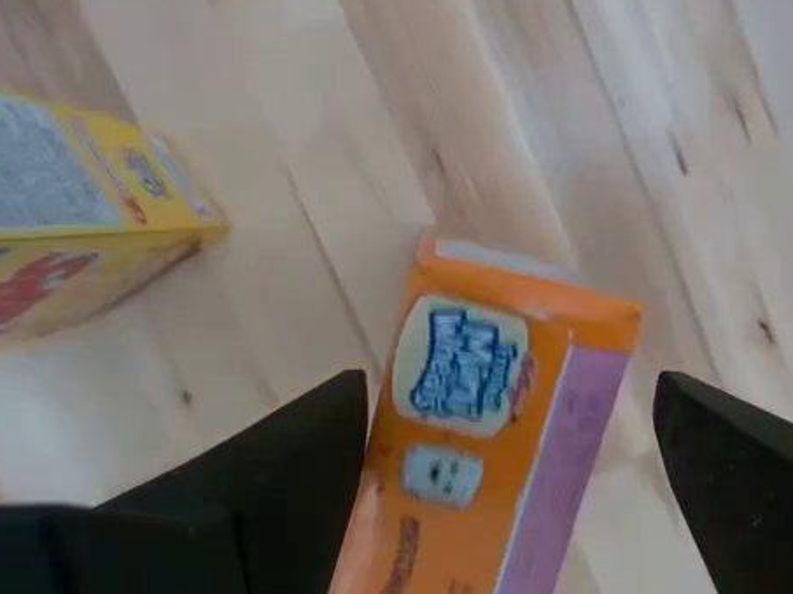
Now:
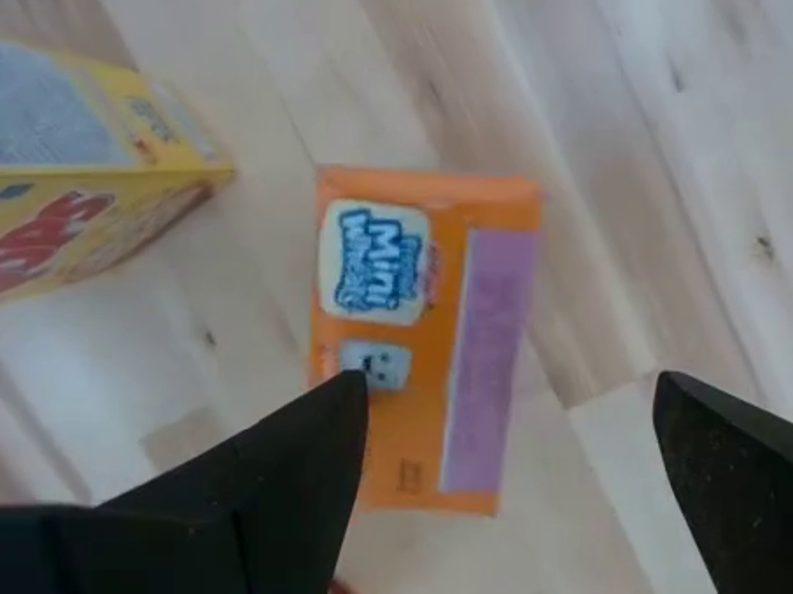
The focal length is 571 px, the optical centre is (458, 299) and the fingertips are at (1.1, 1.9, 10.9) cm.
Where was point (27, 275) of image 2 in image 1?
out of view
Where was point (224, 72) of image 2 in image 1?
[224, 128]
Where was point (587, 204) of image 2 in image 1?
[587, 278]
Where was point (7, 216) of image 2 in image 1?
out of view
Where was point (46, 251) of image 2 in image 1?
[18, 308]
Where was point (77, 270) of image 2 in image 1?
[50, 325]
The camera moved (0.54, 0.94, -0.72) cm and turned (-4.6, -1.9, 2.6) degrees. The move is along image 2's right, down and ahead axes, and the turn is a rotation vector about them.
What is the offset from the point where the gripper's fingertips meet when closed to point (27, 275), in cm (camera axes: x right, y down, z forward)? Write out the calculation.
Match in image 1: out of view, so can't triangulate
Depth by eye ≈ 17.1 cm
Right of the camera ≈ -13.1 cm
Down from the camera ≈ -0.7 cm
From the fingertips = (right, down, depth) - fingertips = (-13.1, -0.7, 17.1) - (1.1, 1.9, 10.9) = (-14.2, -2.6, 6.2) cm
Between the fingers? no
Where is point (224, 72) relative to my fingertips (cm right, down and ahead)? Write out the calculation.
Match in image 1: (224, 128)
Lens distortion: small
Corrected for the turn = (224, 128) rotated by (4.6, 1.9, -2.6) degrees = (231, 90)
Parallax in y = 90 - 72 = 18 px
Pixels from centre = 90 - 299 = -209 px
Depth = (focal length · move down - pixels from centre · move ahead) / parallax = (571 · 0.94 - (-209) · (-0.72)) / 18 = (536.74 - 150.48) / 18 = 386.26 / 18 = 21.5 cm
Right of the camera = (x - centre x) · depth / focal length = (224 - 458) · 21.5 / 571 = -8.8 cm
Down from the camera = (y - centre y) · depth / focal length = (72 - 299) · 21.5 / 571 = -8.5 cm
From the fingertips = (right, down, depth) - fingertips = (-8.8, -8.5, 21.5) - (1.1, 1.9, 10.9) = (-9.9, -10.4, 10.6) cm
Between the fingers? no
